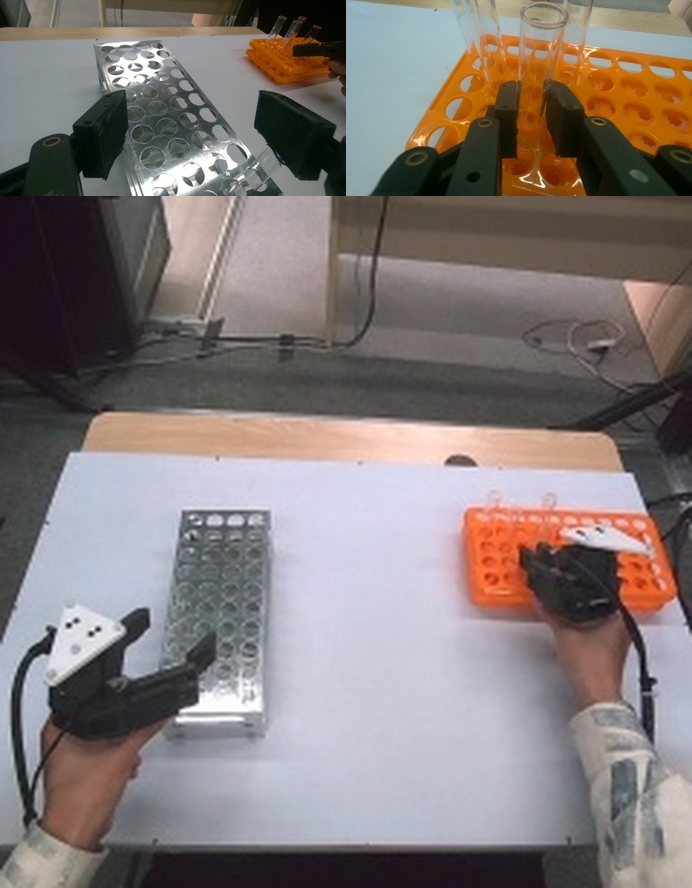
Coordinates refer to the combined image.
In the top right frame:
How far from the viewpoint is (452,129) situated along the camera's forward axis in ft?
0.348

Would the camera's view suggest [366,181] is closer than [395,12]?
Yes

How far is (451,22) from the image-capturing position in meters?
0.263

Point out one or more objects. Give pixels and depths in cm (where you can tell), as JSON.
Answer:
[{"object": "orange plastic rack", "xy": [631, 106], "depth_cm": 11.4}, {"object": "clear glass test tube", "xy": [540, 65]}]

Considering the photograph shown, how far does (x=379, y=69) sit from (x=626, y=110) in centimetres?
25.4

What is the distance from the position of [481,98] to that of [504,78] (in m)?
0.022

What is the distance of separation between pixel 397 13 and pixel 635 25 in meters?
0.383

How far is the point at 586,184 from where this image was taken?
69 mm

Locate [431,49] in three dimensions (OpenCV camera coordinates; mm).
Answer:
(-112, -63, 227)

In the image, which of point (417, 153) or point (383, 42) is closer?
point (417, 153)

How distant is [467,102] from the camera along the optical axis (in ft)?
0.393

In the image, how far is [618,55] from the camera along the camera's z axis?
5.52 inches

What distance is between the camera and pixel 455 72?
134 millimetres

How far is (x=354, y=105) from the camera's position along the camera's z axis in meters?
0.176

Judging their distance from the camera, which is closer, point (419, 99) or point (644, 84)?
point (644, 84)

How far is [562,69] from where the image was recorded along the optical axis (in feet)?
0.433

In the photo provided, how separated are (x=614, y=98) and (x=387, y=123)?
193 millimetres

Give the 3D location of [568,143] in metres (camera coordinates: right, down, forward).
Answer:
(0.023, 0.020, 0.080)
